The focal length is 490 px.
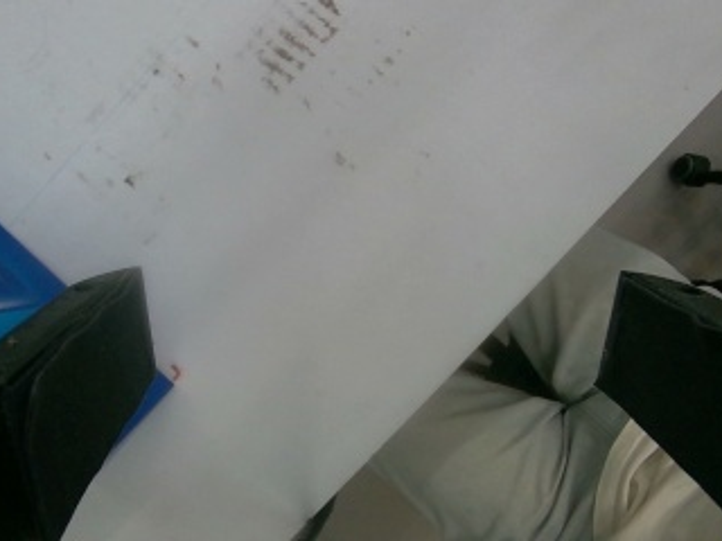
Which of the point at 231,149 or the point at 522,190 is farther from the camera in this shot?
the point at 522,190

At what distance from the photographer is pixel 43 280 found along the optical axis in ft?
0.995

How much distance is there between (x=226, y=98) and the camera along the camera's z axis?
0.326m

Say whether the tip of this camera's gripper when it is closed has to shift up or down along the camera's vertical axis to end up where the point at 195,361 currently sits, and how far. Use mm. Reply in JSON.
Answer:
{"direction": "down", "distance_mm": 57}

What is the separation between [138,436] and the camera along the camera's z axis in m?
0.338

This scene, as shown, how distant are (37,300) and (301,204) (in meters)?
0.174

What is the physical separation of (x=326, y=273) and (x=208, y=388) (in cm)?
11.7

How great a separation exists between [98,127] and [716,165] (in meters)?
1.229

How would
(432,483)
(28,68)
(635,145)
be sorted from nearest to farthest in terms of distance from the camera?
(28,68) → (635,145) → (432,483)

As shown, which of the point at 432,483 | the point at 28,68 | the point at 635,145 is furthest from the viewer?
the point at 432,483

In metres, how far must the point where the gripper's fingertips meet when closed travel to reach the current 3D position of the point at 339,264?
0.230

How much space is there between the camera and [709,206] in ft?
3.618

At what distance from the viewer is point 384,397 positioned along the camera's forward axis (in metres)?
0.354

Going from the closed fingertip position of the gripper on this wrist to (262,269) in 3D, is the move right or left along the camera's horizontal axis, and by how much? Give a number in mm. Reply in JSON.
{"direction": "left", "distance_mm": 71}

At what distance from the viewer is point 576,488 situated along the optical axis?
1.610 feet

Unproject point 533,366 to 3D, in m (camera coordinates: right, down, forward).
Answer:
(0.203, 0.114, 0.594)

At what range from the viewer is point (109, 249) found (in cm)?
32.6

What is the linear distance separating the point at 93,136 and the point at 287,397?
225mm

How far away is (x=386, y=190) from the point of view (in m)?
0.343

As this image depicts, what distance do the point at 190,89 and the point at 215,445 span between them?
0.249 meters

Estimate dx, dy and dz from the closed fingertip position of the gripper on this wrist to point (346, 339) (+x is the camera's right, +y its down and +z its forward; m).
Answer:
(-0.013, 0.041, 0.233)

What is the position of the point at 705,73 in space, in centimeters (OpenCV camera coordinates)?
(24.2, -13.9, 36.0)

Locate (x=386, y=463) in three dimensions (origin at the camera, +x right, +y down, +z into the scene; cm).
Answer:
(2.6, 19.9, 50.6)

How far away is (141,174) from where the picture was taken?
324mm

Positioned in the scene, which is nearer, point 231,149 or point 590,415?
point 231,149

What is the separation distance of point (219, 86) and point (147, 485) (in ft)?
0.940
